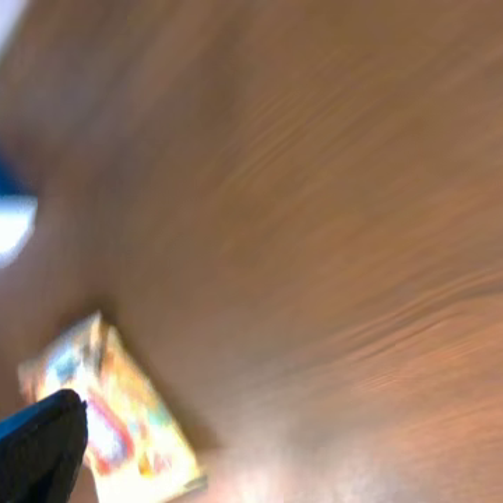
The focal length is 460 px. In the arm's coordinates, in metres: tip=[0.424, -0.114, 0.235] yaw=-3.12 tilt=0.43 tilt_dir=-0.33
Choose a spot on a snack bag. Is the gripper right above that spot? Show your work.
Snack bag: pixel (140, 454)
Spot straight below the gripper: (443, 210)
Offset right in the picture ≈ -0.269 m
Offset up in the picture ≈ -0.268 m
Picture right, in the arm's axes = (cos(yaw), sin(yaw)) = (cos(-3.12), sin(-3.12)) = (-1.000, -0.022)
Picture up, in the arm's axes = (-sin(yaw), cos(yaw)) = (0.022, -1.000)
Move = offset right × picture right + offset up × picture up = -0.269 × (-1.000, -0.022) + (-0.268) × (0.022, -1.000) = (0.263, 0.274) m
Goal = tip + move = (0.424, -0.114) + (0.263, 0.274) = (0.687, 0.160) m
Distance to move = √(0.263² + 0.274²) = 0.380 m
Lined up (within 0.02 m)? 0.380 ≥ 0.02, so no
